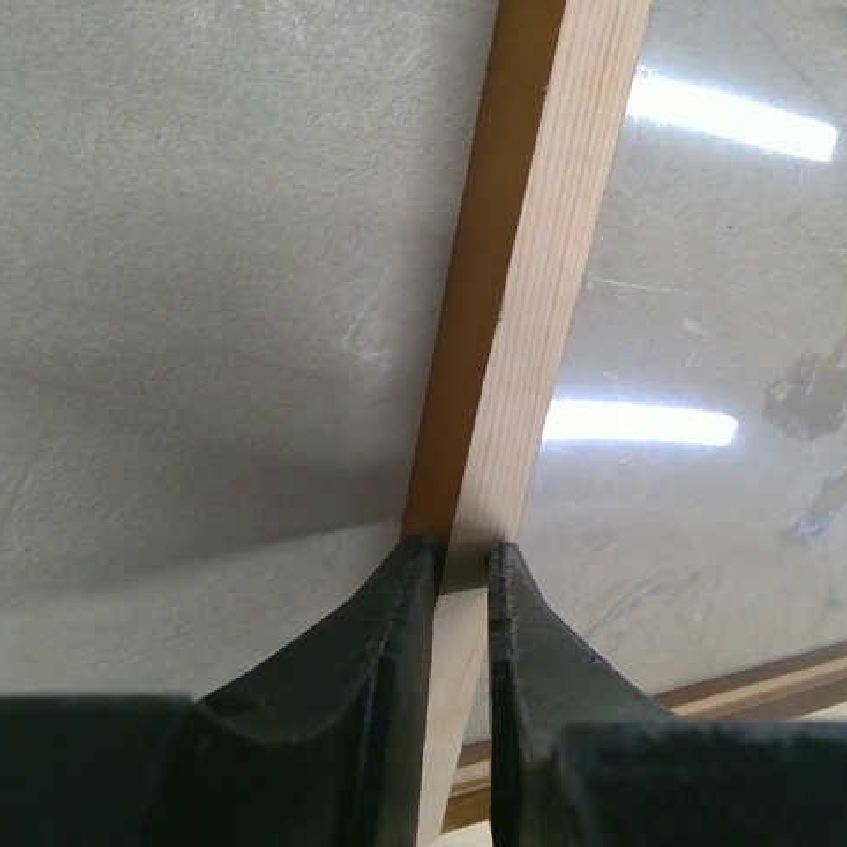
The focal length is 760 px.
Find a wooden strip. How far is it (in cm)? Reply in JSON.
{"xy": [565, 44], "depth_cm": 11.2}
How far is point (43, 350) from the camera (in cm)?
11.3
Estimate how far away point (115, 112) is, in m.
0.103
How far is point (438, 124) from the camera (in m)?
0.124
